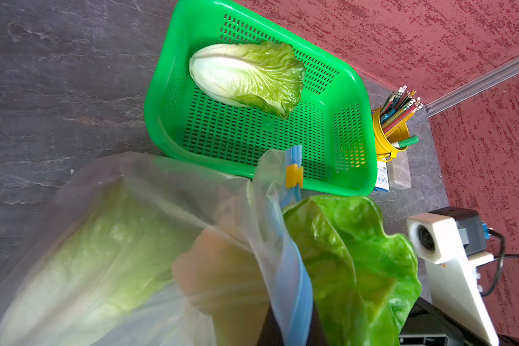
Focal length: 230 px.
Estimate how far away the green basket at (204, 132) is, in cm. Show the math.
True size ≈ 37.3 cm
Opposite edges: (156, 66), (372, 124)
Apparent size = √((372 − 156)² + (124 − 66)²) = 224 px
Distance from the camera = focal length × true size / apparent size = 230 × 37.3 / 224 = 38.3 cm
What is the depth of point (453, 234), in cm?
16.9
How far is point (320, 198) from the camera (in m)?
0.127
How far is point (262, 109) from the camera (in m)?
0.382
